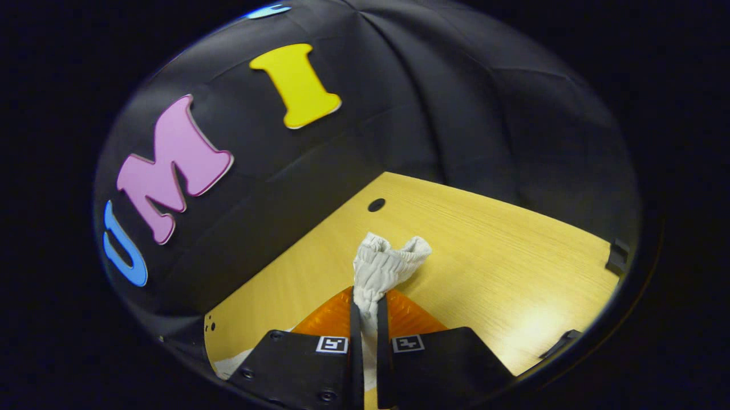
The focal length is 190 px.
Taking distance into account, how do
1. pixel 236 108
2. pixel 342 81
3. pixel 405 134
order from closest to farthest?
1. pixel 236 108
2. pixel 342 81
3. pixel 405 134

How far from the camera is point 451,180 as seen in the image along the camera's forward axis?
64.6 centimetres

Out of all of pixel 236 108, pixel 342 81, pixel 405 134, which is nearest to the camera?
pixel 236 108

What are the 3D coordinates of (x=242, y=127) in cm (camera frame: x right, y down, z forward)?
(-32.6, -24.6, 35.8)

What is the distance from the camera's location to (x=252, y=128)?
37.8 centimetres

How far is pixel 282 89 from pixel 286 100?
0.141 feet

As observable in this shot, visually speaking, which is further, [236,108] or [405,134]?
[405,134]

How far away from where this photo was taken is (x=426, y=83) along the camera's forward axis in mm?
450

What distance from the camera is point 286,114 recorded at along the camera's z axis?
1.352 feet

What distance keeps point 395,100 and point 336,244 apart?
21.92 inches

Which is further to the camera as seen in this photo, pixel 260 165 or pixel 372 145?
pixel 372 145

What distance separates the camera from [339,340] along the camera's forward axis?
65mm

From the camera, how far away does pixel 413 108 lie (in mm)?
520

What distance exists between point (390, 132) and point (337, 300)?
2.053 ft

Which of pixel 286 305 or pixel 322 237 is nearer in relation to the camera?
pixel 286 305

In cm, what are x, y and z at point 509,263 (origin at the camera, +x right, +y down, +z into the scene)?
(20.5, 8.8, 19.1)

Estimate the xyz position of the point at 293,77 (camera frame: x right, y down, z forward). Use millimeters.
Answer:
(-203, -426, 361)

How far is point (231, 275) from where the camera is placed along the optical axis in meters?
0.480

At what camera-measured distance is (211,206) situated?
37.8cm

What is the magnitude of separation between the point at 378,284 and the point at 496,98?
0.681 meters

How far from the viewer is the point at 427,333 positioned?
0.217ft

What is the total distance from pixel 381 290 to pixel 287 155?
48.5 centimetres

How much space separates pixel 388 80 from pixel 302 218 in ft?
2.026
